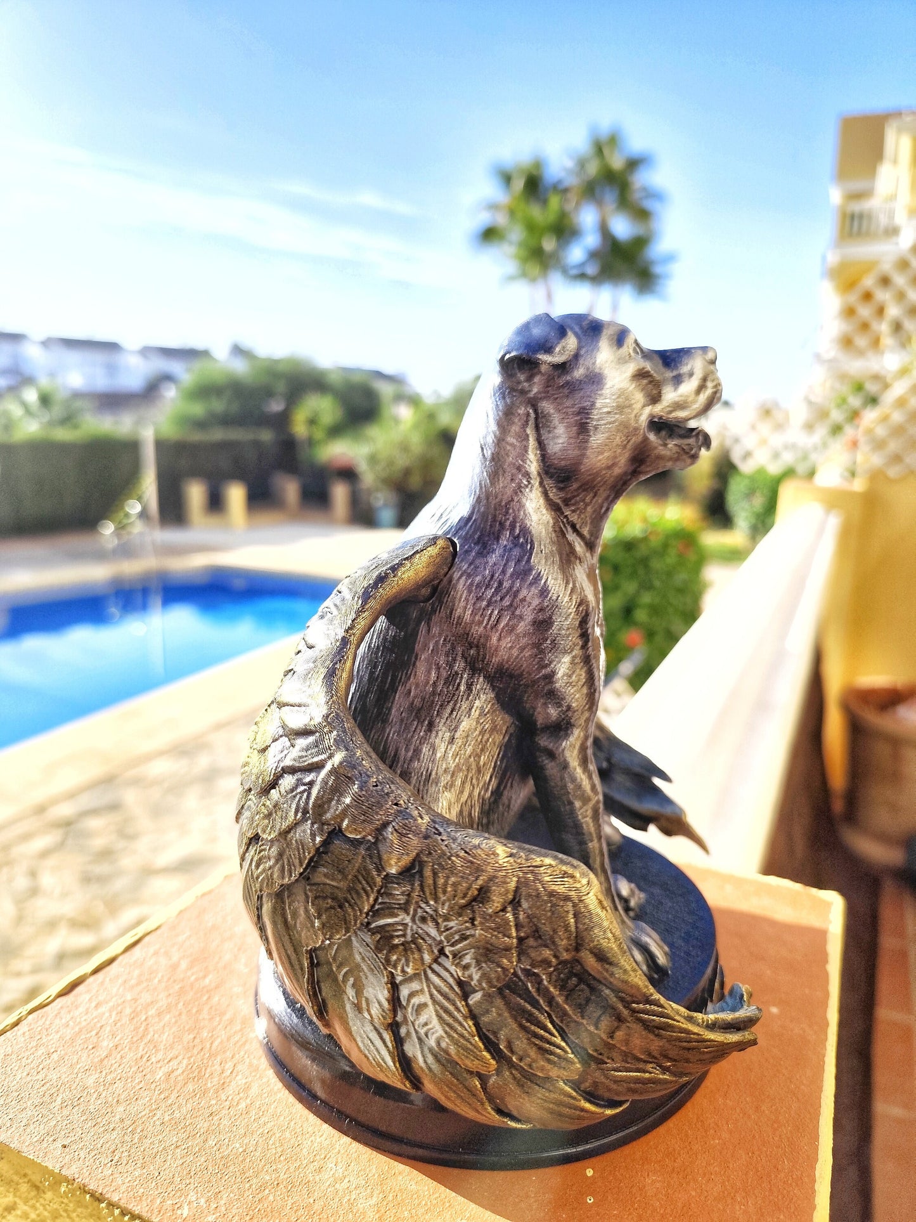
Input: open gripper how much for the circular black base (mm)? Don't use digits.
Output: ninety-three millimetres
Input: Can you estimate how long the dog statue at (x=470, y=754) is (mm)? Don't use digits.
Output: one hundred fifty-five millimetres
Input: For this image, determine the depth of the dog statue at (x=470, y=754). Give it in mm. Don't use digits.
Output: two hundred forty-three millimetres
